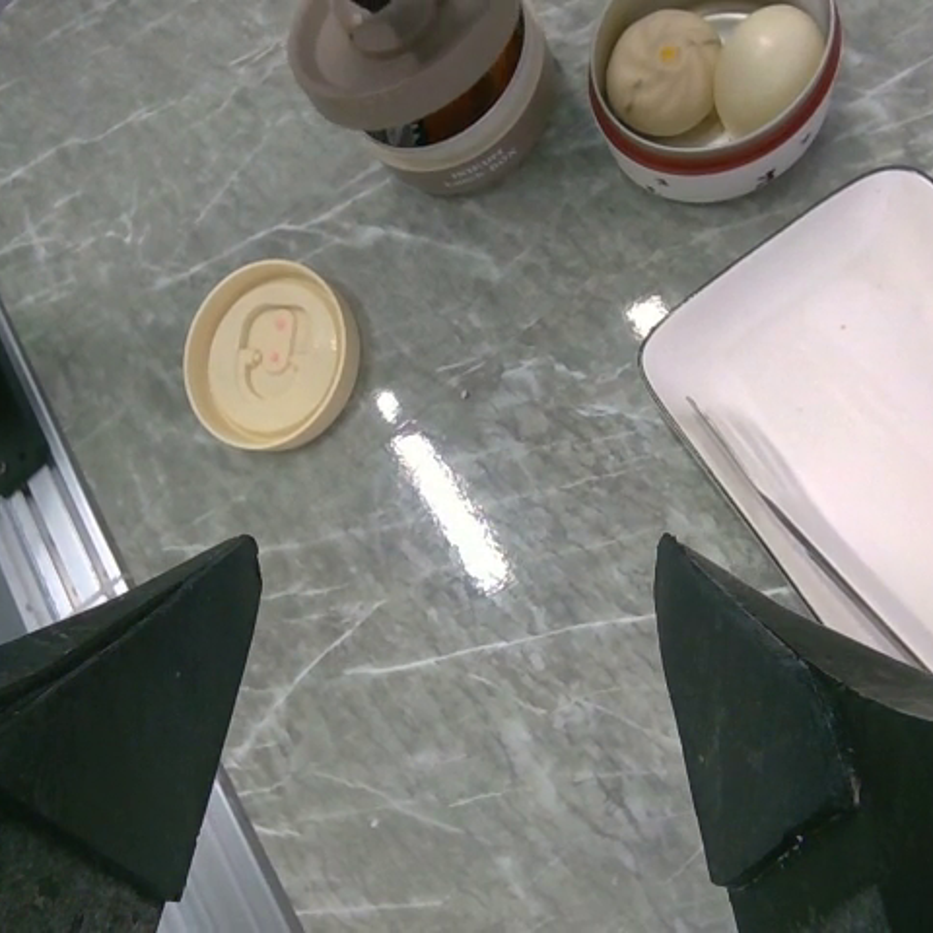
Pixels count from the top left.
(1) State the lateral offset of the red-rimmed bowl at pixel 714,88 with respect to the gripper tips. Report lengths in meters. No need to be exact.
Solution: About 0.12 meters right.
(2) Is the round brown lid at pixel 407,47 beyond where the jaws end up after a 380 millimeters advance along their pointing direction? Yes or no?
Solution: No
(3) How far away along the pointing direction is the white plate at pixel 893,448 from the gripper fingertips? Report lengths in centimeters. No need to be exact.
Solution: About 15 centimeters, forward only.
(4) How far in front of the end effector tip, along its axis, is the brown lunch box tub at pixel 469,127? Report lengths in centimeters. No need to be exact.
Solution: Estimated 30 centimeters.
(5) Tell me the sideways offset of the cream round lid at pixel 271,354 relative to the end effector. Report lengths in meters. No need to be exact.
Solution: Best guess: 0.13 meters left.
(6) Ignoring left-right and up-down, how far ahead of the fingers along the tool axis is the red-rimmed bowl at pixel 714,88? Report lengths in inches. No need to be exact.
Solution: About 12 inches, forward only.
